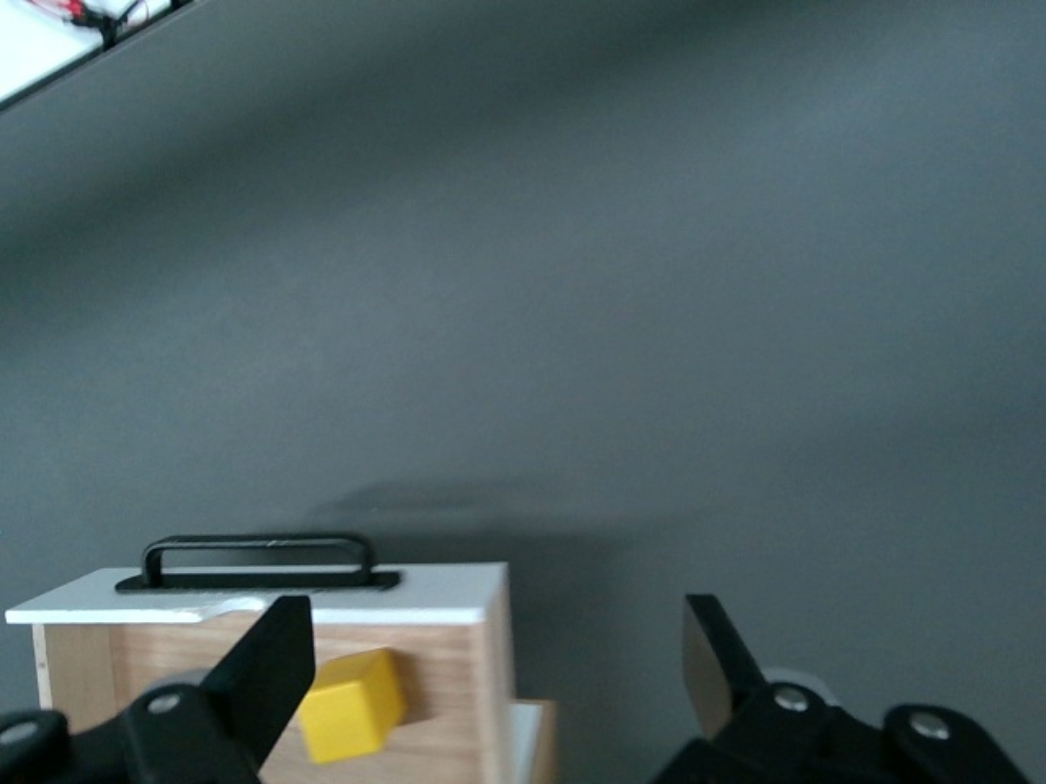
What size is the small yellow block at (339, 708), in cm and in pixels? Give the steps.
True size ≈ 6.7 cm
Opposite edges: (299, 719), (400, 694)
Size in pixels = √((400 - 299)² + (719 - 694)²) = 104 px
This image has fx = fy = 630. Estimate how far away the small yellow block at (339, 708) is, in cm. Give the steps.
Depth = focal length · true size / size in pixels = 630 · 6.7 / 104 = 40.6 cm
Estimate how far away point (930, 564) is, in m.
0.51
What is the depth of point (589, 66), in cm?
48.1
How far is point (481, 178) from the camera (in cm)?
50.1
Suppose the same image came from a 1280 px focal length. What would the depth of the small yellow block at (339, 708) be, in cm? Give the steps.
Depth = focal length · true size / size in pixels = 1280 · 6.7 / 104 = 82.5 cm
